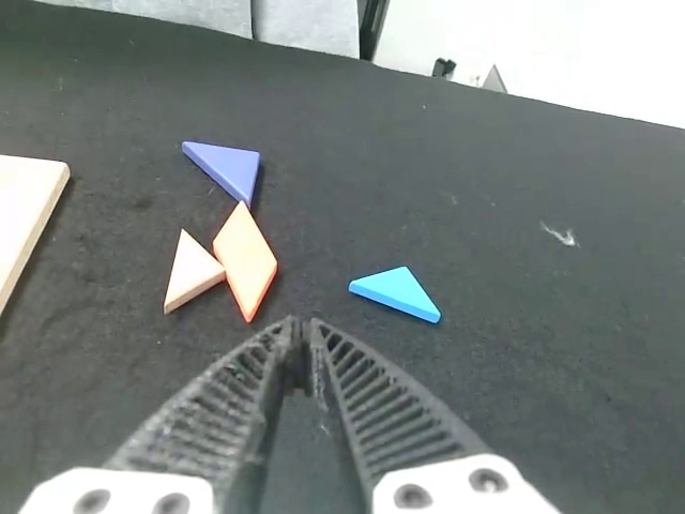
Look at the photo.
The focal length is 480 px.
Depth of the surface at x=39, y=456 from the viewer, in cm?
17.8 cm, roughly.

Distance, the surface at x=282, y=61 to the surface at x=578, y=383, in cm?
Somewhere around 32.5 cm.

Which one is more in the foreground, the surface at x=434, y=406 or the surface at x=282, y=61?
The surface at x=434, y=406, I think.

The surface at x=600, y=161 — depth, in cm?
It's 40.5 cm away.

What distance separates the surface at x=600, y=431 from the camera, in cm?
I'd say 23.1 cm.

From the camera's point of view, which is nearer: the surface at x=578, y=383 or the surface at x=130, y=383?
The surface at x=130, y=383 is in front.

